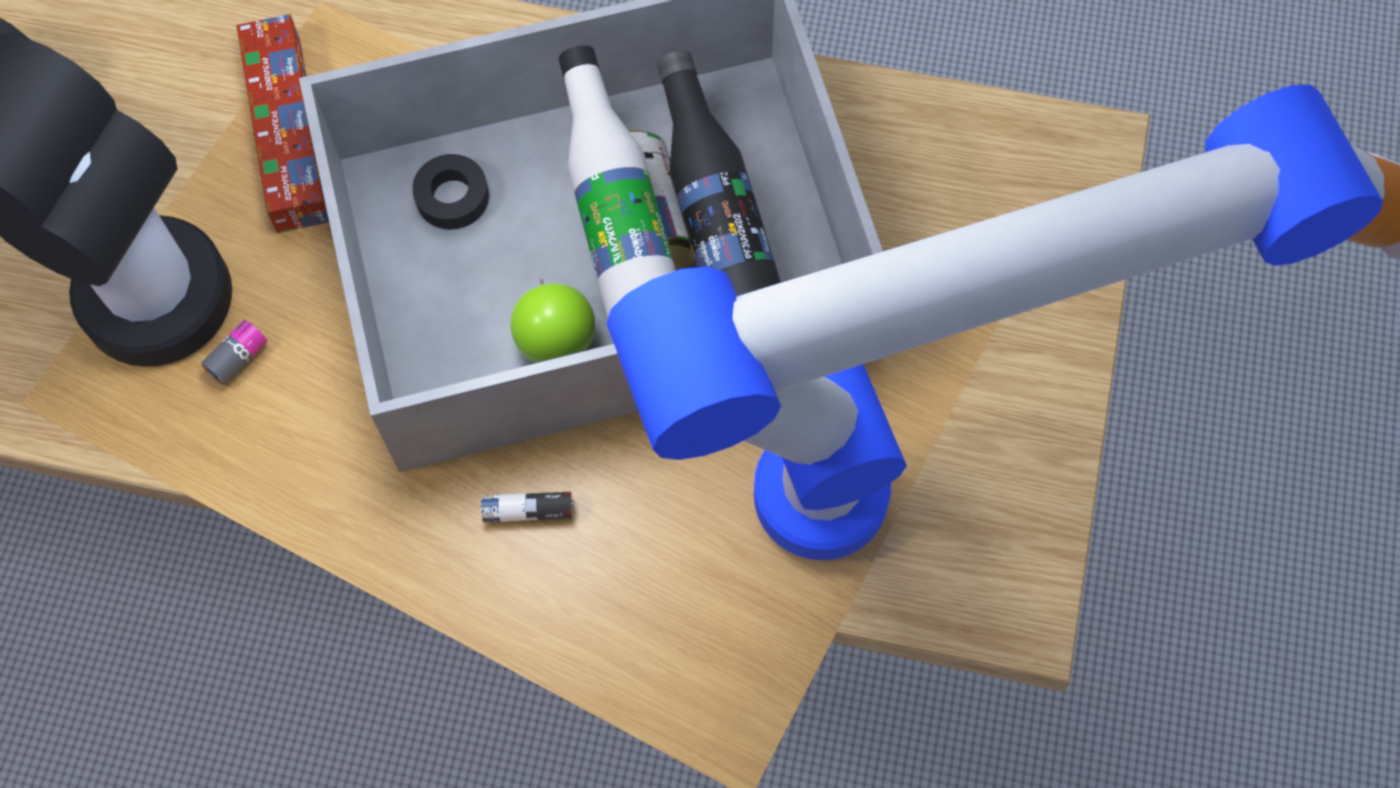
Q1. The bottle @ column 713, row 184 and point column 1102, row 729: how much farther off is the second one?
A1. 64 centimetres

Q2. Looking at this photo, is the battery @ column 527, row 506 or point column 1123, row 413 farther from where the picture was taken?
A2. point column 1123, row 413

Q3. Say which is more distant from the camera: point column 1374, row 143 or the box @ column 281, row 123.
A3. point column 1374, row 143

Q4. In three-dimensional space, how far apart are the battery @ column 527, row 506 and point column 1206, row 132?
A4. 133 centimetres

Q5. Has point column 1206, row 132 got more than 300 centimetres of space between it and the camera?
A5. no

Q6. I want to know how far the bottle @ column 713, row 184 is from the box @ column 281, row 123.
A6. 38 centimetres

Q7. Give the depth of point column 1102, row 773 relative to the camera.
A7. 197 centimetres

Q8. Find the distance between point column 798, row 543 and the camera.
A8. 131 centimetres

